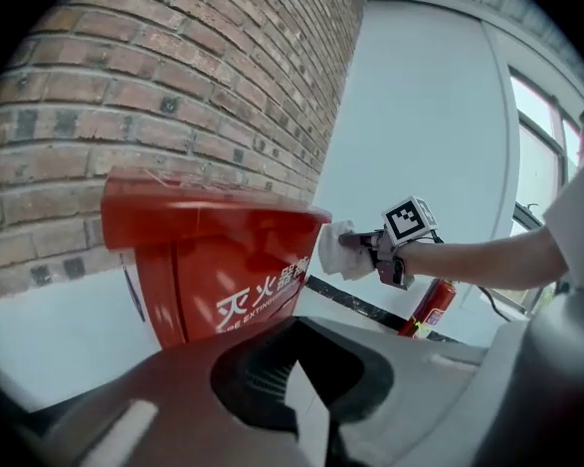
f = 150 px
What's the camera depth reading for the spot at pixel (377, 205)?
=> 74.1 cm.
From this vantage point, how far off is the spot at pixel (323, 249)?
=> 37.5 cm.
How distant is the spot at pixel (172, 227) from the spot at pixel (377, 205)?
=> 86.1 cm.
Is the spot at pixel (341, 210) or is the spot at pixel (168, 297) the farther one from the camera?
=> The spot at pixel (341, 210).
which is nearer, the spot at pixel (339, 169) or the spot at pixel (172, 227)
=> The spot at pixel (172, 227).
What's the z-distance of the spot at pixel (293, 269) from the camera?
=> 27.6 cm.
